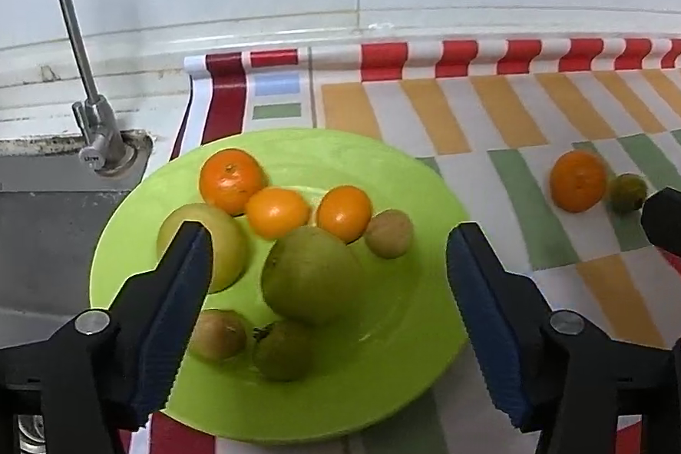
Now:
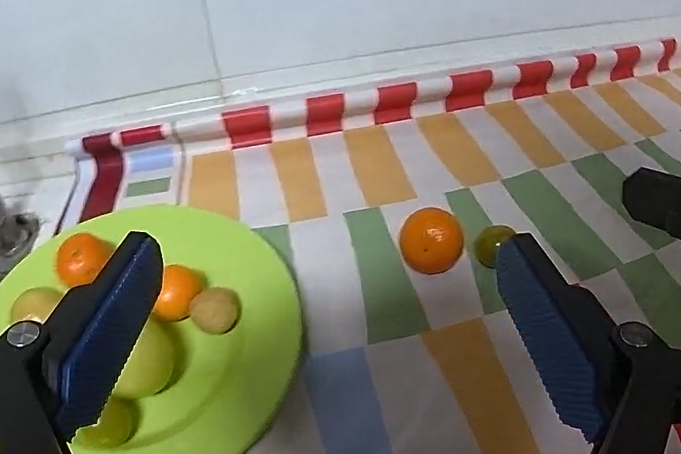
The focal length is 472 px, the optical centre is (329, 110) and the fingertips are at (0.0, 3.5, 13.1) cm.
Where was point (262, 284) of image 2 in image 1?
[430, 212]
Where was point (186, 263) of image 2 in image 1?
[355, 185]
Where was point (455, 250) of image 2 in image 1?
[601, 192]
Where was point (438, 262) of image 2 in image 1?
[584, 201]
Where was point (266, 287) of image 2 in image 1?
[433, 215]
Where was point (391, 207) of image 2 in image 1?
[529, 150]
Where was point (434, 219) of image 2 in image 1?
[584, 162]
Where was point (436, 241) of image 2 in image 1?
[586, 182]
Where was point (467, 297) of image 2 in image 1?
[606, 236]
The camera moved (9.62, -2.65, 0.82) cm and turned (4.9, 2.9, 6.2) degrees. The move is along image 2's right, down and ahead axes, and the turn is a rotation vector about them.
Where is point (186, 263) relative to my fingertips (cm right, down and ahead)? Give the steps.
Match in image 1: (355, 185)
Lens distortion: noticeable, but triangulation still works here
Corrected for the turn = (355, 185) rotated by (-4.9, -2.9, -6.2) degrees = (342, 225)
Parallax in x = 342 - 186 = 156 px
Pixels from centre = 342 - 329 = 13 px
Depth = (focal length · move right - pixels from centre · move ahead) / parallax = (472 · 9.62 - 13 · 0.82) / 156 = (4540.64 - 10.66) / 156 = 4529.98 / 156 = 29.0 cm
Right of the camera ≈ -9.4 cm
Down from the camera ≈ 10.1 cm
From the fingertips = (right, down, depth) - fingertips = (-9.4, 10.1, 29.0) - (0.0, 3.5, 13.1) = (-9.4, 6.6, 15.9) cm
Between the fingers? no
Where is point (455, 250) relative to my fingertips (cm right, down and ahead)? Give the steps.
Match in image 1: (601, 192)
Lens distortion: too large to triangulate
Estimated depth ≈ 26.9 cm
Right of the camera ≈ 7.6 cm
Down from the camera ≈ 8.5 cm
From the fingertips = (right, down, depth) - fingertips = (7.6, 8.5, 26.9) - (0.0, 3.5, 13.1) = (7.6, 5.0, 13.8) cm
Between the fingers? no
